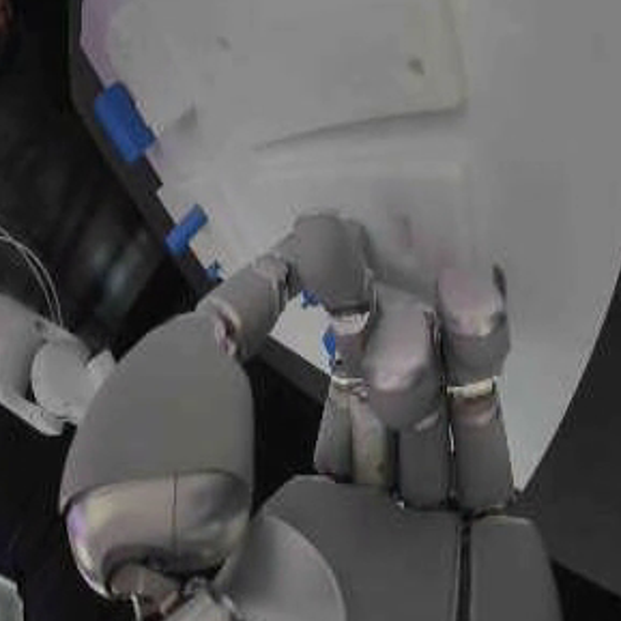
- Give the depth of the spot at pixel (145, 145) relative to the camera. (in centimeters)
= 22.7
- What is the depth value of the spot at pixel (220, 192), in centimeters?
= 20.7
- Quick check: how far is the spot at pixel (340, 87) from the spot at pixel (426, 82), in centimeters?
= 3.0
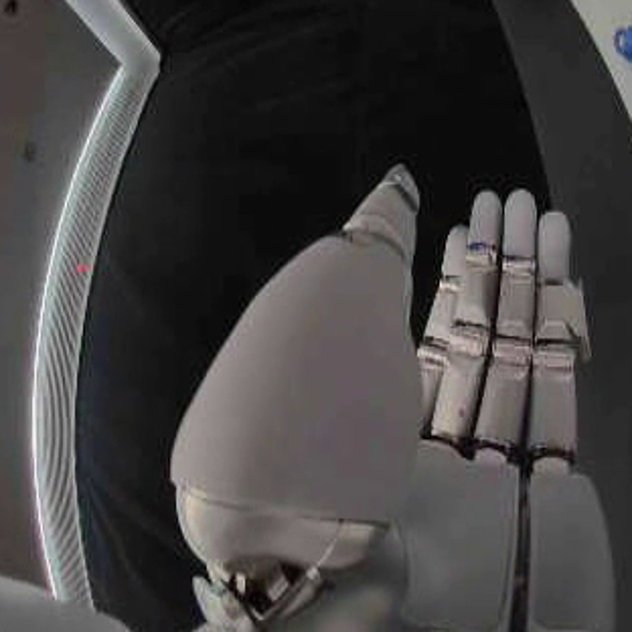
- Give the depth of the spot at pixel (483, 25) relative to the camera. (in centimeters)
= 56.2
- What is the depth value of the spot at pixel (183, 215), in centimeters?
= 88.6
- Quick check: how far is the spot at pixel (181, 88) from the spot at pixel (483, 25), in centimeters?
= 132.3
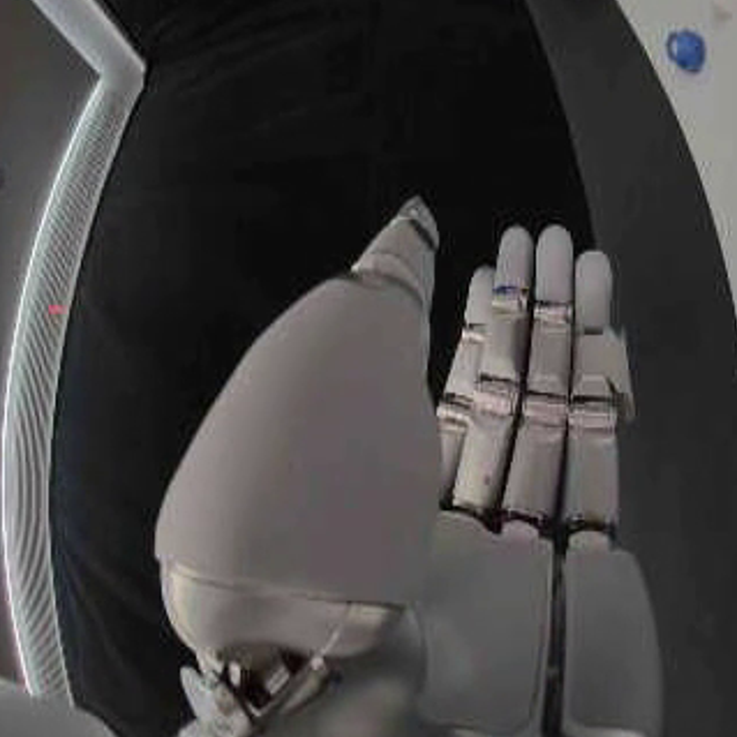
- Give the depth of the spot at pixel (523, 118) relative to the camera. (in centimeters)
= 56.0
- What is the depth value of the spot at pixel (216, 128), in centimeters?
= 85.0
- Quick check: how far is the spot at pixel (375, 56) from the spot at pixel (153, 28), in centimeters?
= 117.0
